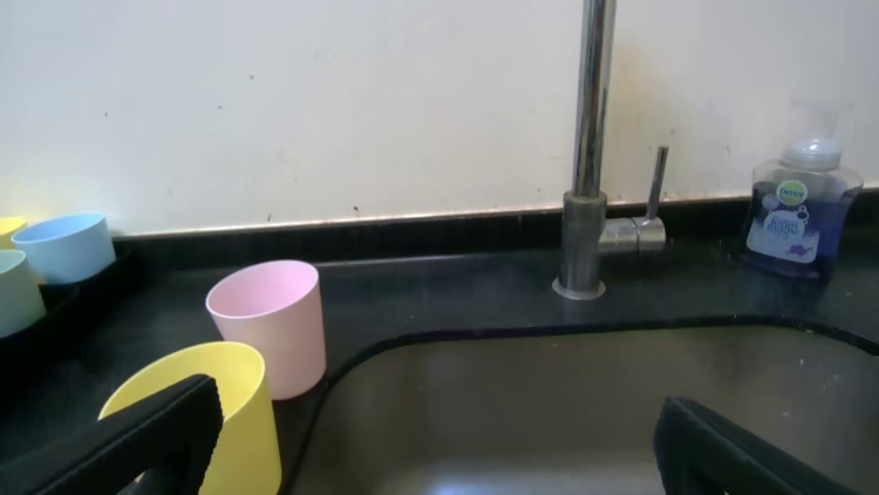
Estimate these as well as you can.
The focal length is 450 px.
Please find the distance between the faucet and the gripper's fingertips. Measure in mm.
322 mm
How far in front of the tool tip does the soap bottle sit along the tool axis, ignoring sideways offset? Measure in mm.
307 mm
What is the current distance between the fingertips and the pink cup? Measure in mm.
224 mm
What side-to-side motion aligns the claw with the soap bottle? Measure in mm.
right: 317 mm
